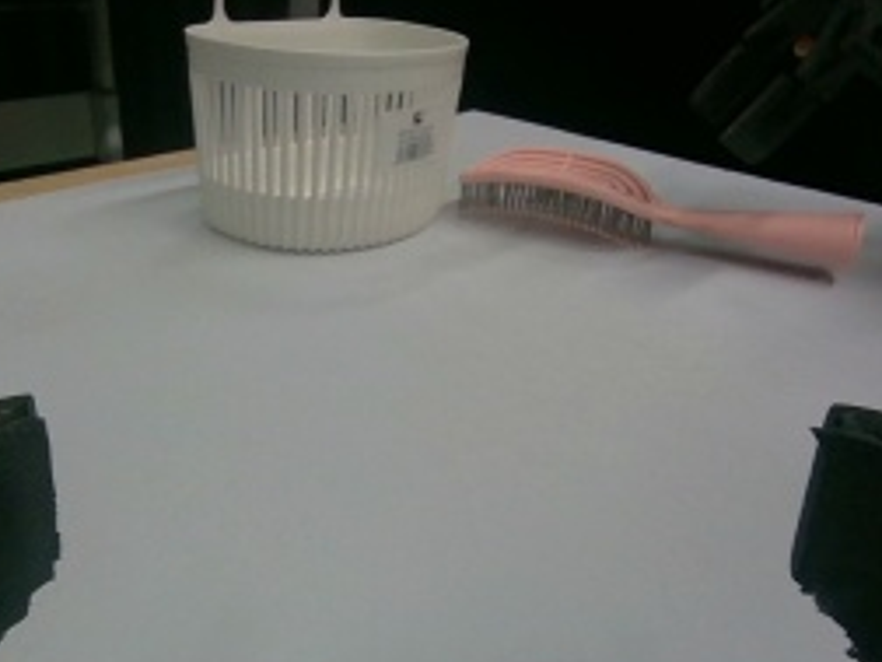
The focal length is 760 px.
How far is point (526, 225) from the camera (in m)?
0.471
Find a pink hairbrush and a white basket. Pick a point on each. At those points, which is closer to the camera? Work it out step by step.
Pink hairbrush: at (575, 190), depth: about 44.9 cm
White basket: at (320, 92), depth: about 36.0 cm
Comparison: 36.0 < 44.9
Closer to the camera: white basket
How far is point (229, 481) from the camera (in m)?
0.245
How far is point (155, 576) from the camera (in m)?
0.208
